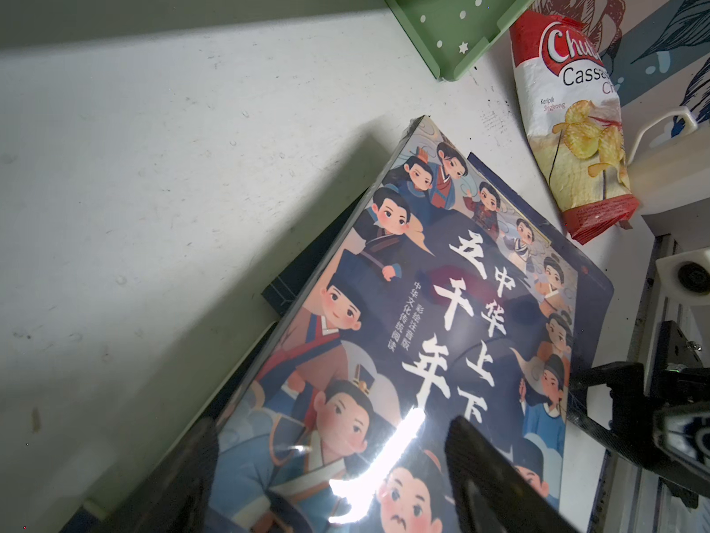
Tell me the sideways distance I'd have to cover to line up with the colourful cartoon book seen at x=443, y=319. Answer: Right by 63 mm
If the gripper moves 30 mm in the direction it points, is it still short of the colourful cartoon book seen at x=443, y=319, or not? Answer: Yes
